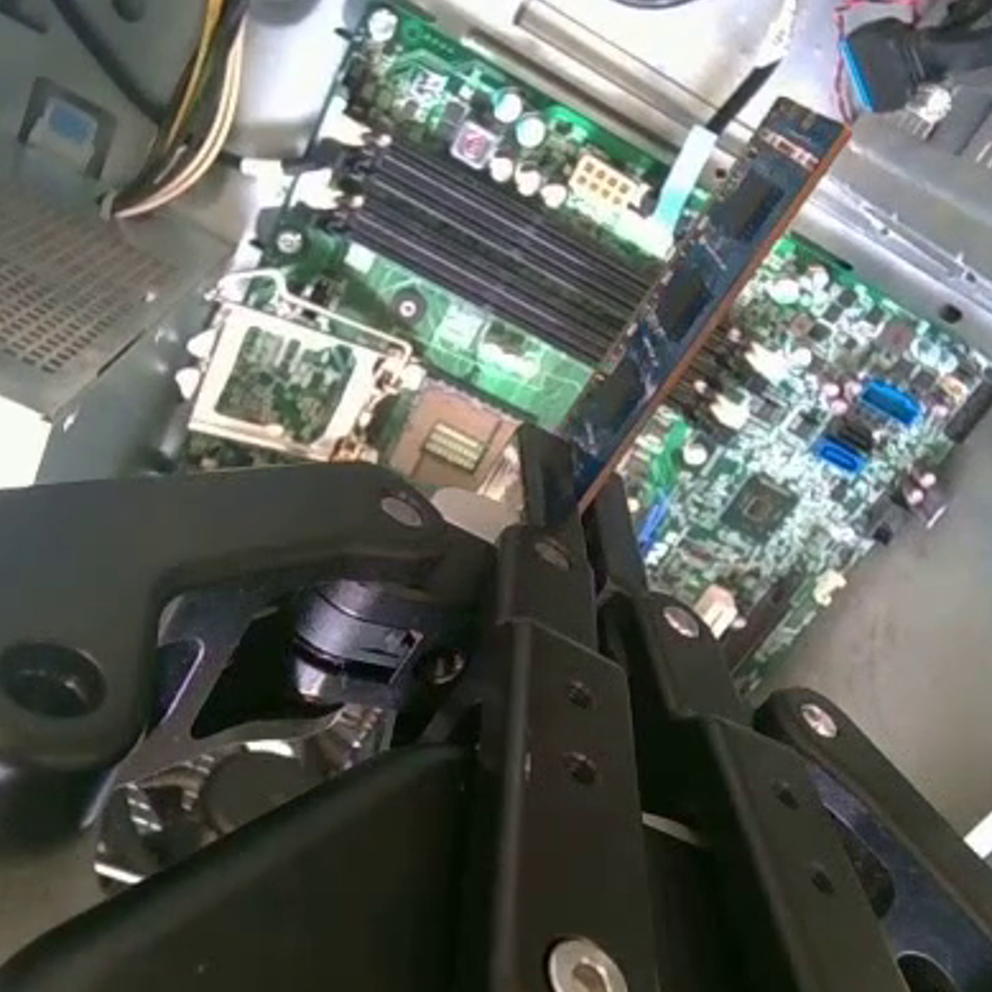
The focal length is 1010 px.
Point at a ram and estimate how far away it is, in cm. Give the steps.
Location: (717, 271)
Endpoints: (580, 451), (820, 112)
Size in the image = √((820 − 580)² + (451 − 112)²) = 415 px
Real size ≈ 5.7 cm
Depth = focal length × real size ÷ size in the image = 1010 × 5.7 ÷ 415 = 13.9 cm
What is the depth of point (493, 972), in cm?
6.1
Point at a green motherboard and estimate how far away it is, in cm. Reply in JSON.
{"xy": [832, 424], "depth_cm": 35.7}
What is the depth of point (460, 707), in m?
0.101
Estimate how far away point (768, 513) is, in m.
0.374
